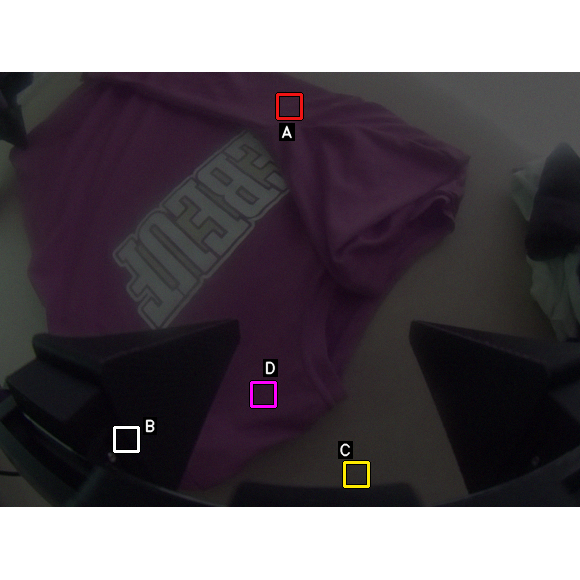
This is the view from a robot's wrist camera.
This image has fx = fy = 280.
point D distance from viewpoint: 0.193 m
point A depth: 0.261 m
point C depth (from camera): 0.179 m
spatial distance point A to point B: 0.320 m
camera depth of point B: 0.051 m
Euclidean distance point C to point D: 0.099 m
